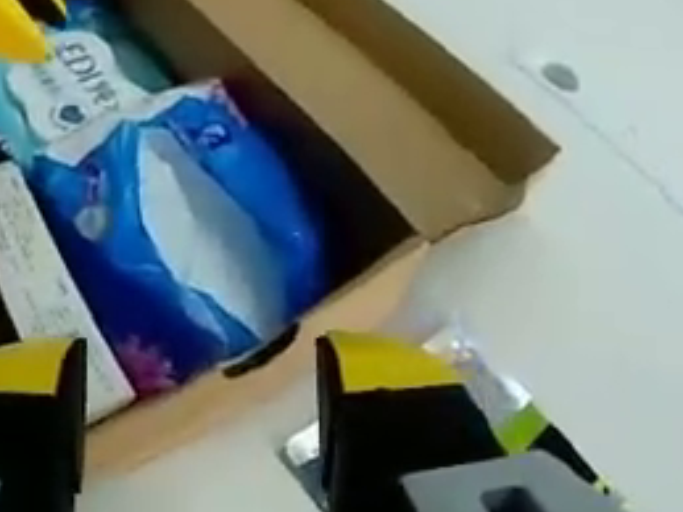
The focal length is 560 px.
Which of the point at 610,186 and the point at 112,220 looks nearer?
the point at 112,220

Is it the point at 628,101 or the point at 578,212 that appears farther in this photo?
the point at 628,101

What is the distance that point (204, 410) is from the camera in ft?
0.627

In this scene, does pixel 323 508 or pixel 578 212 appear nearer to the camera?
pixel 323 508

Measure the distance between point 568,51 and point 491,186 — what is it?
0.875ft

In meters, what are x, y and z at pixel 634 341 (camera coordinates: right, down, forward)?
(0.189, 0.066, 0.321)

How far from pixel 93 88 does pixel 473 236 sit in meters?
0.241

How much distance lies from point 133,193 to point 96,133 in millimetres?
41

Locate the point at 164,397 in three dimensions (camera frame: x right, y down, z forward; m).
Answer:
(-0.047, 0.042, 0.150)

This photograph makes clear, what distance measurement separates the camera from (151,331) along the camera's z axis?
0.640 ft

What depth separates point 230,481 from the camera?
0.748 feet

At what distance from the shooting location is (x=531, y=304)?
31.8cm

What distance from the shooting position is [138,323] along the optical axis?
195mm

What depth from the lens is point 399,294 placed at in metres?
0.237

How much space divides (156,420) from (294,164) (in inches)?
4.94

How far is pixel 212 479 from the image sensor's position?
226mm

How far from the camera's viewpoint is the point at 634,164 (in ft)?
1.363
